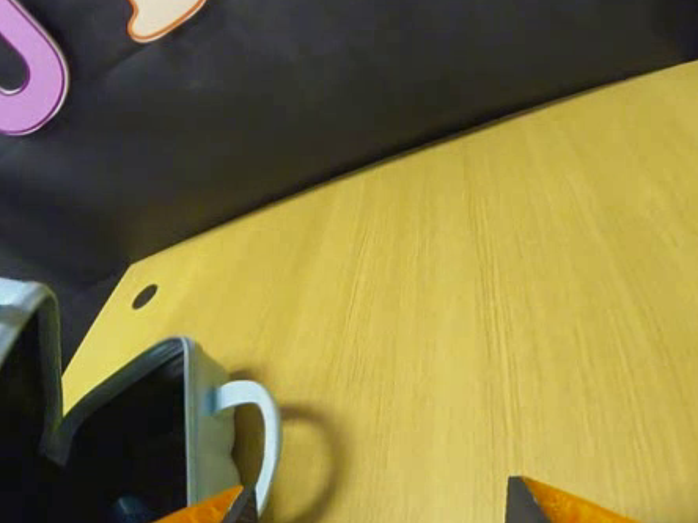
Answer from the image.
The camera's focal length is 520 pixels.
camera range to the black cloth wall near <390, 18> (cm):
56.3
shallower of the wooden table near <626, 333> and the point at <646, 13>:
wooden table near <626, 333>
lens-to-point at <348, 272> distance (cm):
56.1
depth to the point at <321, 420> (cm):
40.5
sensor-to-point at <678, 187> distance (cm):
40.9
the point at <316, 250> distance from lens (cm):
63.0
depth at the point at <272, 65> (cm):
61.8
